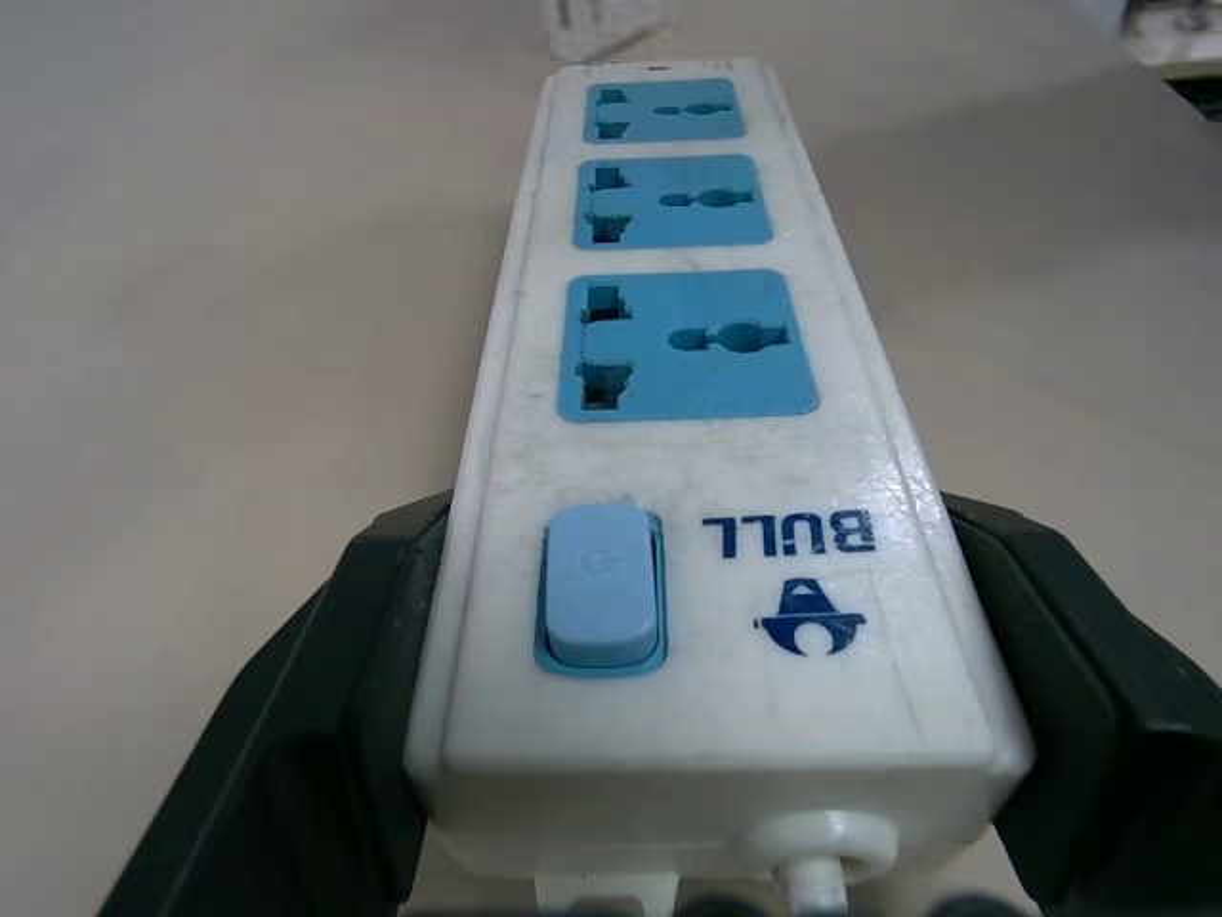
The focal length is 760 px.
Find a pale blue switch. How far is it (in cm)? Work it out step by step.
Pixel: (600, 589)
Edges: (545, 585), (653, 585)
Span in pixels = 653 - 545 = 108 px
Physical span ~ 1.0 cm
Distance from the camera = focal length * physical span / span in pixels = 760 * 1.0 / 108 = 7.0 cm
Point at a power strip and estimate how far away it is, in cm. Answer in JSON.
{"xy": [697, 440], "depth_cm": 8.8}
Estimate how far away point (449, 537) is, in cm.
8.0
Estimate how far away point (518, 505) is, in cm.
8.2
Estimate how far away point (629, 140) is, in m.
0.148
